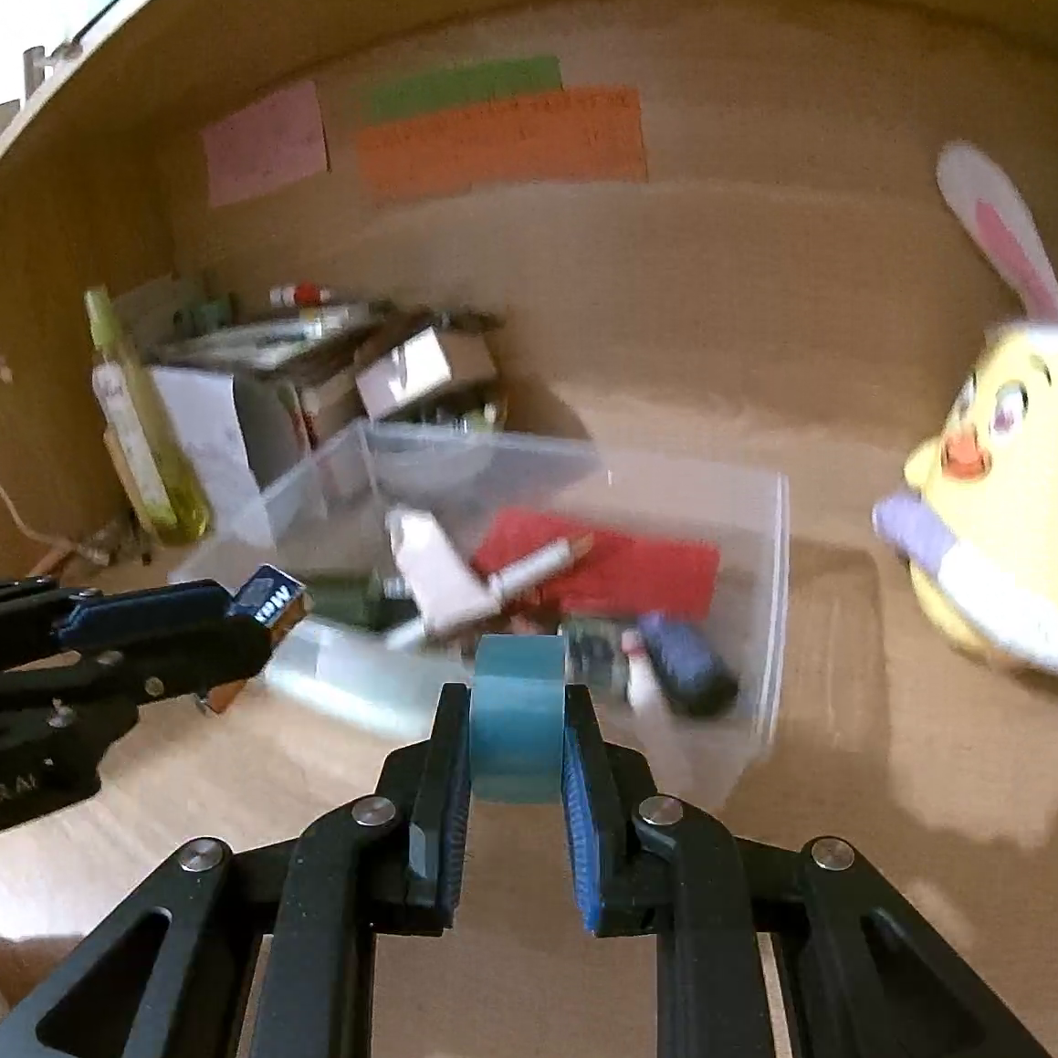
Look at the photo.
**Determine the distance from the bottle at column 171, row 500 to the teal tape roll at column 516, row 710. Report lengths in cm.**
About 39.2 cm.

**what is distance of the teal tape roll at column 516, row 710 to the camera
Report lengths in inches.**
That's 4.1 in.

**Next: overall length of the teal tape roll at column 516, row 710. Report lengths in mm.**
Maybe 36 mm.

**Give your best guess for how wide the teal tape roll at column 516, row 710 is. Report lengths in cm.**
1.8 cm wide.

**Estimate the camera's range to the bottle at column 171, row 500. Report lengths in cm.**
About 38.3 cm.

